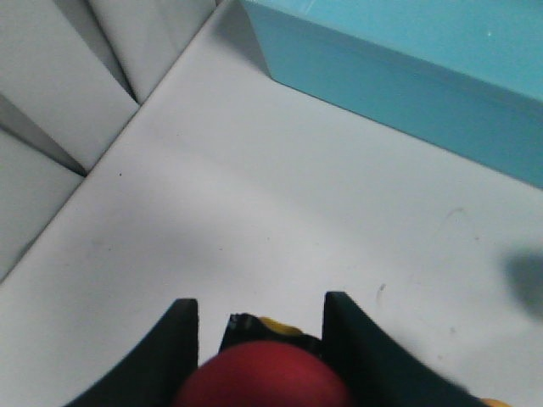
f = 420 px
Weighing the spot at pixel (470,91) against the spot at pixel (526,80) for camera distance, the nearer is the spot at pixel (470,91).
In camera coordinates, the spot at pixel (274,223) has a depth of 33.3 centimeters.
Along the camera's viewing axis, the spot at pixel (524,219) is 31.1 centimeters out.
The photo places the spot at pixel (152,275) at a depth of 33.1 centimeters.
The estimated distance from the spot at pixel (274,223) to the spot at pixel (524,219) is 18.5 centimeters.
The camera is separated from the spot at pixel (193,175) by 35.3 centimeters.
